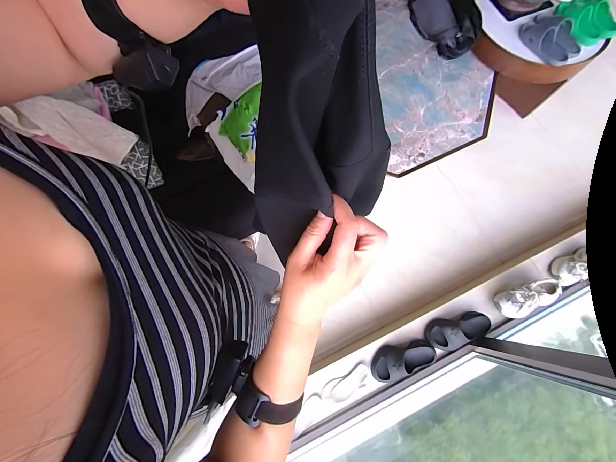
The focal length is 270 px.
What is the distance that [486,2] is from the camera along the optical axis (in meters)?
1.405

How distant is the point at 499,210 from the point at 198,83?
5.523 feet

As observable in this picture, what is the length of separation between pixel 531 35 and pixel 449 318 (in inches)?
56.93

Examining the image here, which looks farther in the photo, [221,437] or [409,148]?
[409,148]

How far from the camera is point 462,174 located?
1.515 metres

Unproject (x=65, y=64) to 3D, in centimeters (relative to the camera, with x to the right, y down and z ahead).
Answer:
(-24.9, -17.1, 27.4)

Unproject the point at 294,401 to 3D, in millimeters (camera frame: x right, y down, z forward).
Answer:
(-14, 186, 291)

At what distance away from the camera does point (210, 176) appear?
1079 mm

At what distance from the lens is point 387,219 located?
1.536 meters

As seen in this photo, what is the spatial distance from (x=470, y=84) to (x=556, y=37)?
0.390 metres

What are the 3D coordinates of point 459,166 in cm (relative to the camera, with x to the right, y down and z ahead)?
(85.6, -36.7, 151.0)

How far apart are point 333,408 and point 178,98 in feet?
4.484

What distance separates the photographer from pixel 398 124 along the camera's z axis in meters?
1.312

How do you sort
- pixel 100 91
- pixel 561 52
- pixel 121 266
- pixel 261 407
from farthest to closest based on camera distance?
pixel 561 52 → pixel 100 91 → pixel 261 407 → pixel 121 266

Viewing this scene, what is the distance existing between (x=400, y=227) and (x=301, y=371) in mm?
1348

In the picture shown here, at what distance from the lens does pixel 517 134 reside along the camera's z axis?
1685 millimetres

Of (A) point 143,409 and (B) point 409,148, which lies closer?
(A) point 143,409

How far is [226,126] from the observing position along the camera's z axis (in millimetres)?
770

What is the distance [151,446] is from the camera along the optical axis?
17.5 cm

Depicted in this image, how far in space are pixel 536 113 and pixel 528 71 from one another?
0.563 m

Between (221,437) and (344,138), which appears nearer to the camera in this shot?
(344,138)

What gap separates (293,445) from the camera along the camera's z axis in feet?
3.390

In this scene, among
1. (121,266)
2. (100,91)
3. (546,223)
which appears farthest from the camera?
(546,223)
